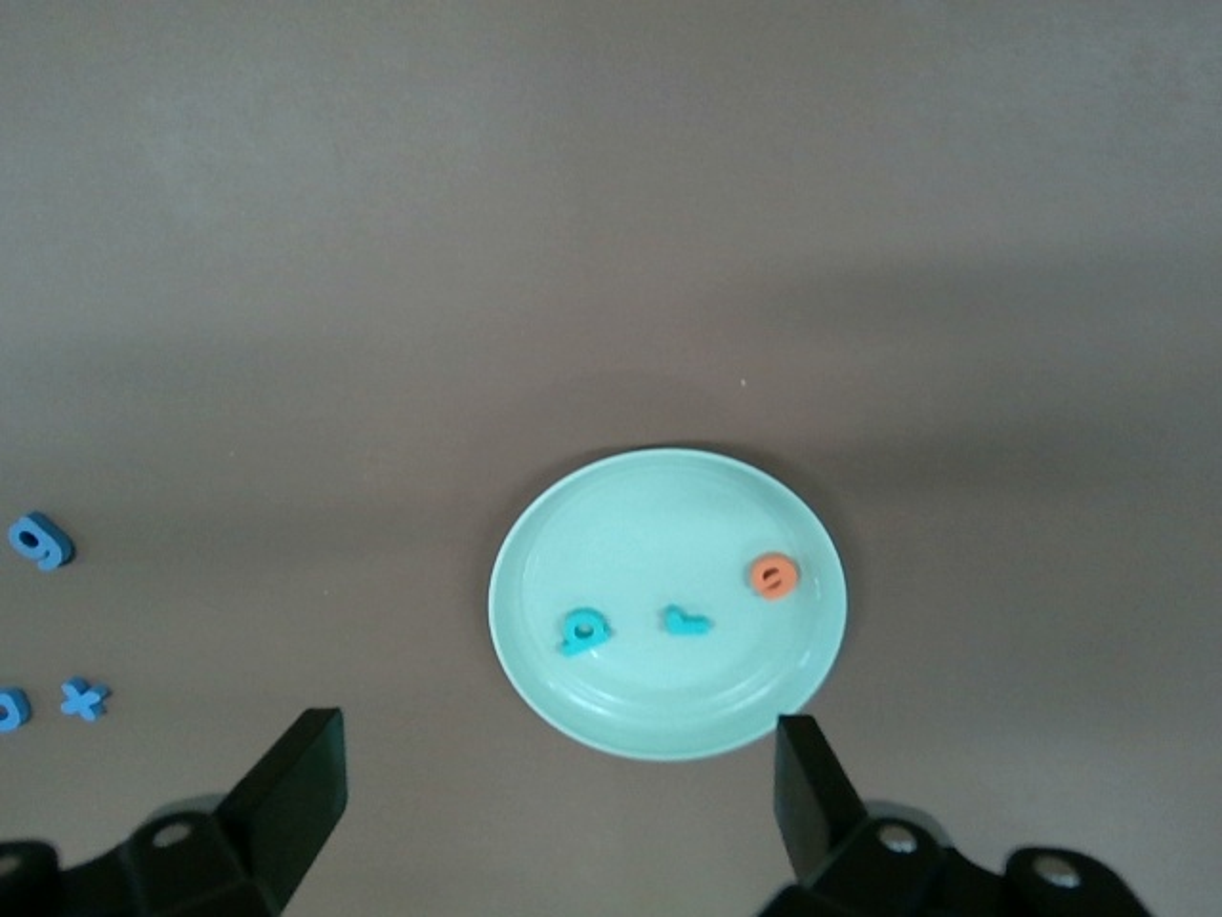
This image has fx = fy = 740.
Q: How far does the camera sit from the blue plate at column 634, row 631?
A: about 17.3 in
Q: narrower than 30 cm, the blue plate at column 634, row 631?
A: yes
